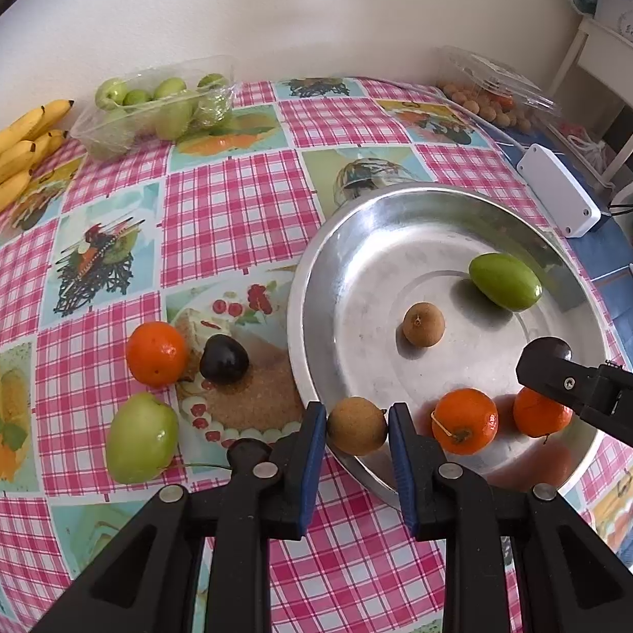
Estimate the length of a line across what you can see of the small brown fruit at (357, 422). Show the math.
True size ≈ 2.4 cm
Edge pixels: (357, 396), (357, 456)
Size in pixels = 456 - 396 = 60 px
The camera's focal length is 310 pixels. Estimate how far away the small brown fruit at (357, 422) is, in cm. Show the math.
Depth = focal length · true size / size in pixels = 310 · 2.4 / 60 = 12.4 cm
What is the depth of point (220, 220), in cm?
21.4
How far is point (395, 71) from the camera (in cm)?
36.0
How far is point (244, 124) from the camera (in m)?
0.272
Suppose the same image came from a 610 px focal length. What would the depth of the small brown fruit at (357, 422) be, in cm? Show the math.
Depth = focal length · true size / size in pixels = 610 · 2.4 / 60 = 24.4 cm
